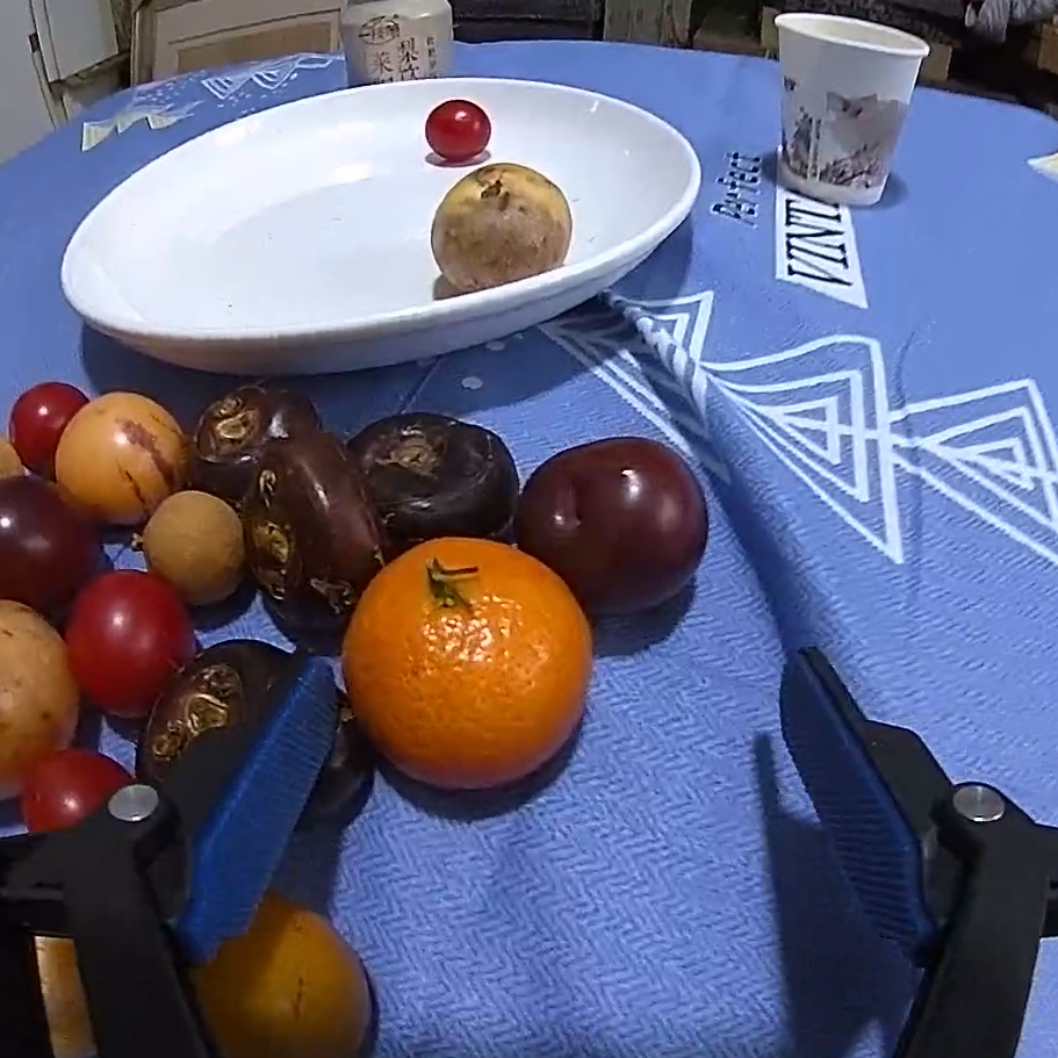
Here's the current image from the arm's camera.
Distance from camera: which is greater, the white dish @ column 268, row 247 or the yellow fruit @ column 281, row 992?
The white dish
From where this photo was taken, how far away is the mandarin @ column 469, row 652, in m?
0.112 m
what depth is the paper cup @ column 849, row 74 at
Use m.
0.256 m
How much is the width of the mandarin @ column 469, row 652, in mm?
43 mm
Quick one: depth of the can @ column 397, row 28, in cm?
32.9 cm
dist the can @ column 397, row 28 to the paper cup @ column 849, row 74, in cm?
23.6 cm
